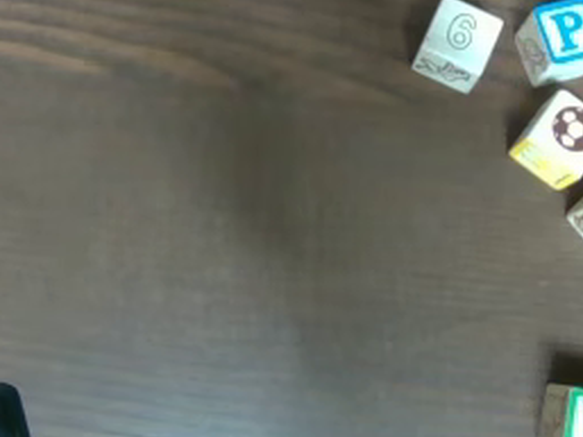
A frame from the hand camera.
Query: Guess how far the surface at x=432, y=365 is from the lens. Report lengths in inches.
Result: The camera is 12.8 in from the surface at x=432, y=365.
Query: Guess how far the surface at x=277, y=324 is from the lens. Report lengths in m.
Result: Estimated at 0.329 m.
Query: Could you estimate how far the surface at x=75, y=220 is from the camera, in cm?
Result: It's roughly 33.6 cm from the lens.
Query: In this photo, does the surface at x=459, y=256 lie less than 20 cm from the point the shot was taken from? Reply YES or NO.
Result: NO
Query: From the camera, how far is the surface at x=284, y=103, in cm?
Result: Roughly 34.5 cm.
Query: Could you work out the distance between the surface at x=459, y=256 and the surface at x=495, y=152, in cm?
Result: Approximately 5.3 cm.
